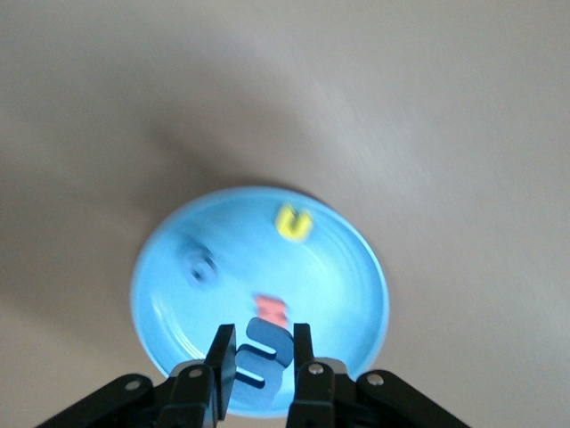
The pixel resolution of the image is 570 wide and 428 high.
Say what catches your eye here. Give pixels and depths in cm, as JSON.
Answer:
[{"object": "dark blue foam letter", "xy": [260, 356], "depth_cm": 14.2}]

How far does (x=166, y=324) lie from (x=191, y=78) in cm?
19.2

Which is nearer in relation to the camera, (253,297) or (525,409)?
(253,297)

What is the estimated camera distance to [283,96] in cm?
24.5

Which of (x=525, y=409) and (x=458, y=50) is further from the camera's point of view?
(x=525, y=409)

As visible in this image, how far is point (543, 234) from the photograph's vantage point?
0.895ft

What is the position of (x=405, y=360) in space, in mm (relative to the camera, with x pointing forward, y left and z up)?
(304, -105, -129)

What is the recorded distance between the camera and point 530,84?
0.242m

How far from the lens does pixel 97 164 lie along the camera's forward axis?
0.258m

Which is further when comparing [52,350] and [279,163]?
[52,350]

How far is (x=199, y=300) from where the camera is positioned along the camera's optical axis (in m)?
0.281

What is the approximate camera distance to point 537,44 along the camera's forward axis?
23.6 centimetres

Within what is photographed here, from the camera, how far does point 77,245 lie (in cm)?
27.6

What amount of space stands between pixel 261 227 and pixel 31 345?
23.3cm

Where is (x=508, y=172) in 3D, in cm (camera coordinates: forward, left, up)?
(25.9, -16.8, 3.3)

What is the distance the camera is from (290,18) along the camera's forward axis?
0.760 ft

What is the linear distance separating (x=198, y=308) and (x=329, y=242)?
121 mm

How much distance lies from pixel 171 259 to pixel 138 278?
1.09 inches
